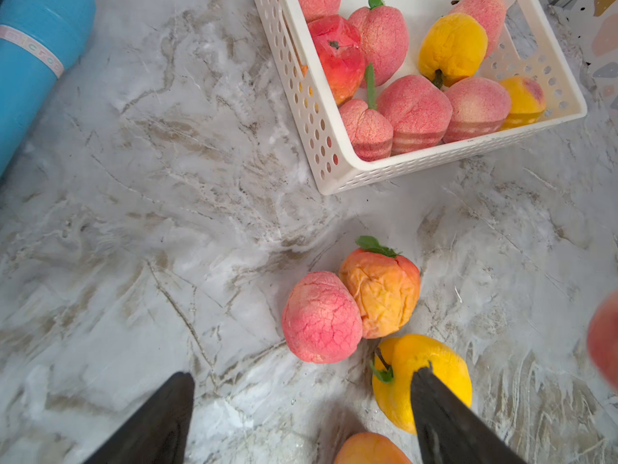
How far does the round pink-blushed peach at (379, 23) sit to either side of the jaws (inches)? Leave out the unit. Use signs: + is right. 2.9
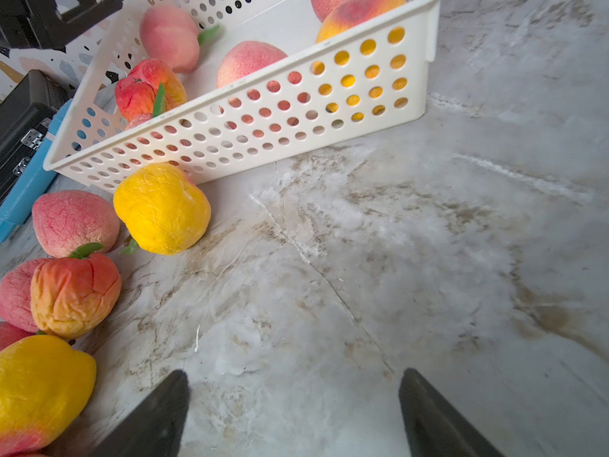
How far does the pink peach at (11, 304) sit to either side of the jaws (inches)? Leave out the unit. Count right as positive. -9.6
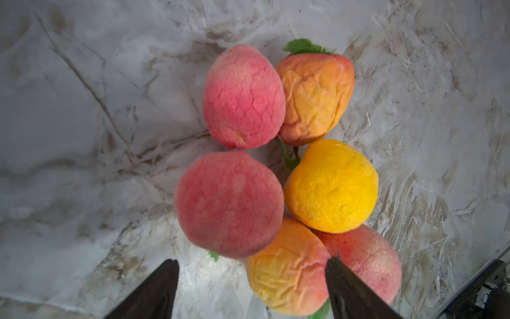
How far does the round pink-blushed peach at (369, 255) sit to either side of the jaws (inches)? Leave out the unit. Use signs: + is right. 3.5
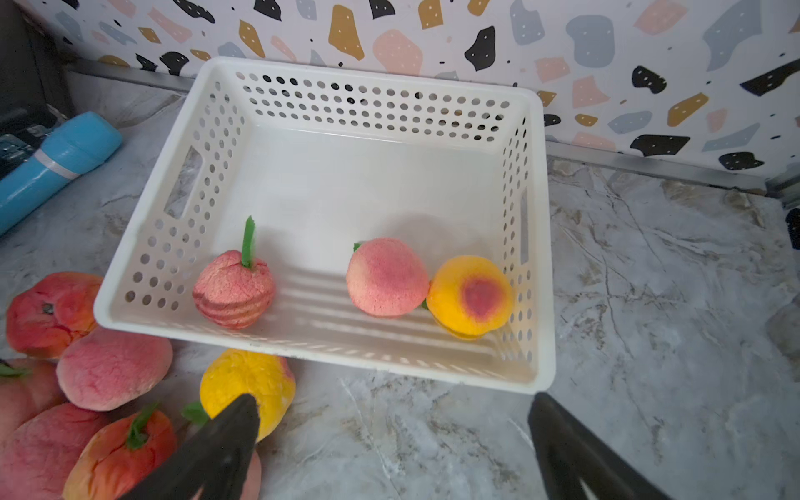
How far does the blue cylinder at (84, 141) sit to either side of the jaws (inches)? Leave out the unit. Count right as positive. -13.5
